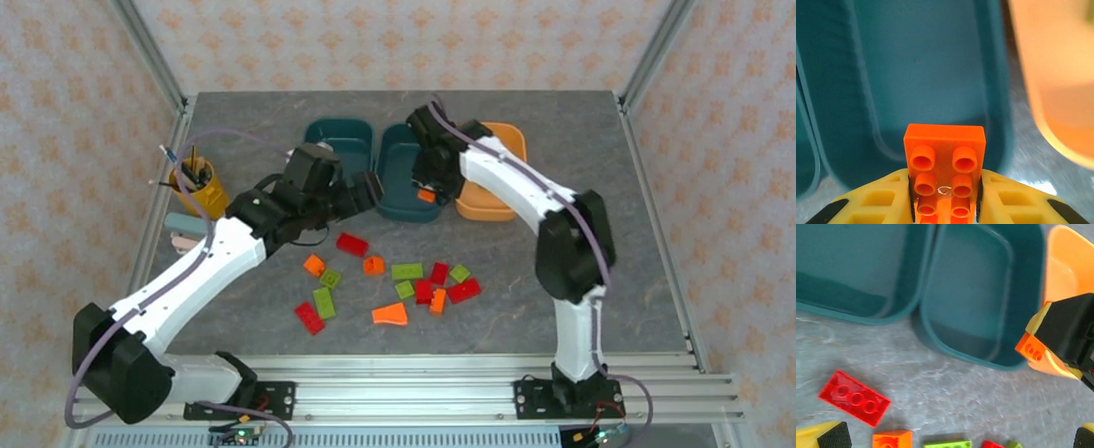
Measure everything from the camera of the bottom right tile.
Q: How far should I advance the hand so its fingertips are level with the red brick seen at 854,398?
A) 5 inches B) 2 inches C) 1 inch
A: A) 5 inches
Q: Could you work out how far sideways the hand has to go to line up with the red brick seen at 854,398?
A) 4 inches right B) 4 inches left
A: B) 4 inches left
